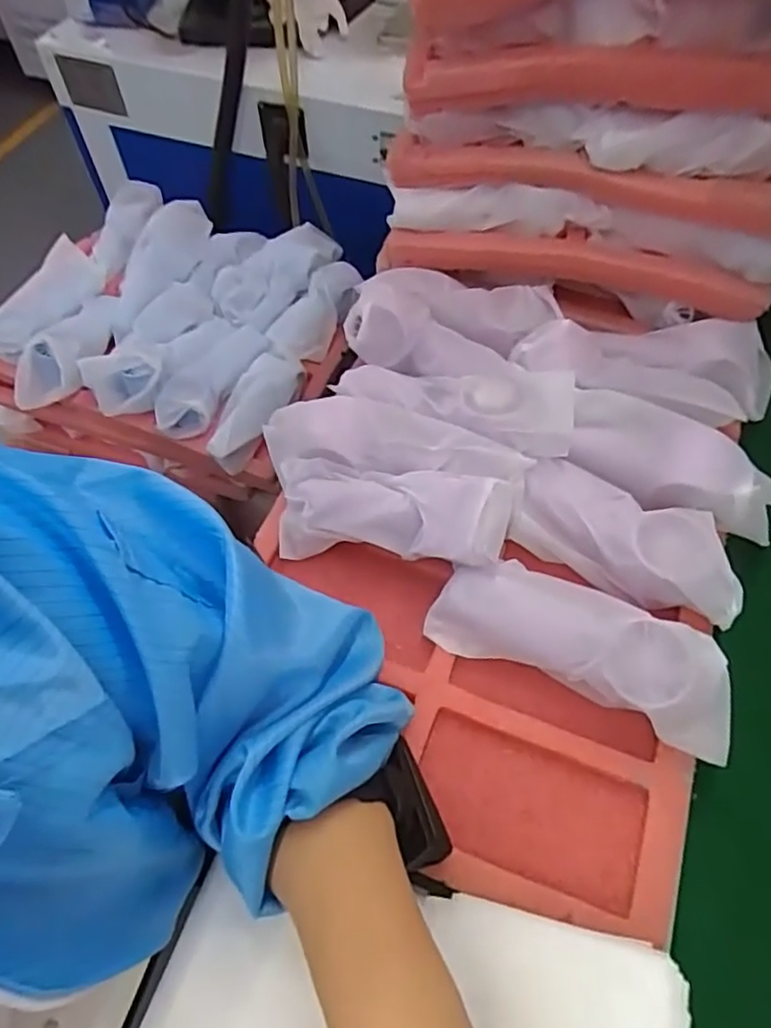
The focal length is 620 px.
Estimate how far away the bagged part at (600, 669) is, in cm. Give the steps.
Edges: (444, 586), (730, 708)
True size ≈ 19.9 cm
Size in pixels = √((730 − 444)² + (708 − 586)²) = 311 px
Depth = focal length × true size / size in pixels = 620 × 19.9 / 311 = 39.7 cm
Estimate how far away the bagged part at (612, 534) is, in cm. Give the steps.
Edges: (515, 509), (743, 593)
True size ≈ 17.4 cm
Size in pixels = √((743 − 515)² + (593 − 509)²) = 243 px
Depth = focal length × true size / size in pixels = 620 × 17.4 / 243 = 44.4 cm
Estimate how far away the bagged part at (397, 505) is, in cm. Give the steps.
Edges: (284, 509), (510, 518)
True size ≈ 16.1 cm
Size in pixels = √((510 − 284)² + (518 − 509)²) = 226 px
Depth = focal length × true size / size in pixels = 620 × 16.1 / 226 = 44.2 cm
